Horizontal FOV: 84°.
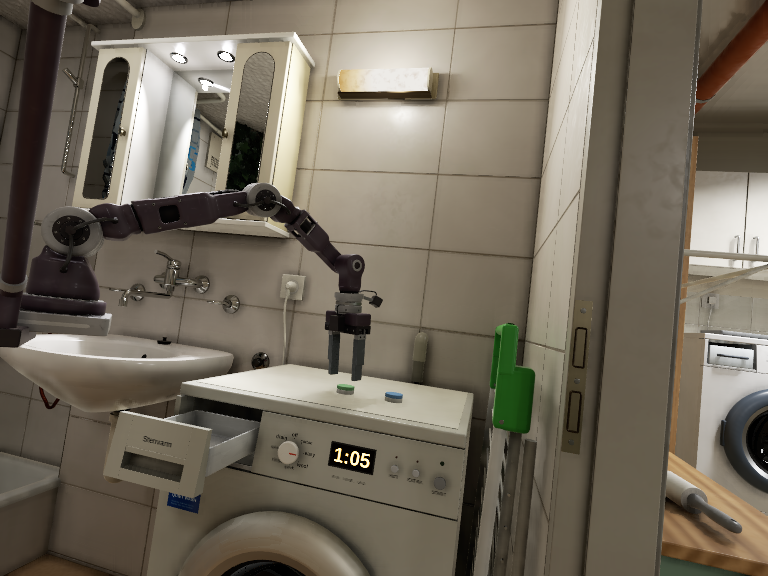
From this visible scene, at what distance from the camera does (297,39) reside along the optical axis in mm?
1386

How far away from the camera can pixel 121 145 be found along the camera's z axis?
150.3cm

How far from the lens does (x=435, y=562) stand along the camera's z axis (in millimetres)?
748

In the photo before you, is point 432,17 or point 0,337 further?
point 432,17

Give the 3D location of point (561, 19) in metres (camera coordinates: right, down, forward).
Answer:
(0.509, -0.771, 1.215)

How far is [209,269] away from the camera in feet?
5.093

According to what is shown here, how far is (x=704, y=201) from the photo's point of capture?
86.07 inches

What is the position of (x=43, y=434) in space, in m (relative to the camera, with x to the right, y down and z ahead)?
(-1.409, 0.606, 1.753)

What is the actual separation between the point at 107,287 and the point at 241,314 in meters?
0.599

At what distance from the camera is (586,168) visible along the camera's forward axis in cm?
62.6

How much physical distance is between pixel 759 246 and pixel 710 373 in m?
0.761

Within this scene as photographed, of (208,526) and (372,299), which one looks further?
(372,299)

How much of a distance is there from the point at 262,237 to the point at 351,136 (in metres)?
0.474

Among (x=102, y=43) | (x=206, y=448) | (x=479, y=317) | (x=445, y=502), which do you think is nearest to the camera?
(x=206, y=448)

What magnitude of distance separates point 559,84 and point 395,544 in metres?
1.127

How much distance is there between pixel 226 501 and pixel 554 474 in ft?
2.064

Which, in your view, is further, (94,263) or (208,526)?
(94,263)

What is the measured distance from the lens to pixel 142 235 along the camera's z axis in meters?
1.636

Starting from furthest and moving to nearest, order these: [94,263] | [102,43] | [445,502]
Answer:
[94,263], [102,43], [445,502]

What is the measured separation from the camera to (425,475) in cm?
77.4

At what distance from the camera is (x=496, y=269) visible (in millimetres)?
1315

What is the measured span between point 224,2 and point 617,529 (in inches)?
79.82

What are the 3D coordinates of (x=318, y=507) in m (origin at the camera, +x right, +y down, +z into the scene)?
(-0.124, 0.417, 0.804)
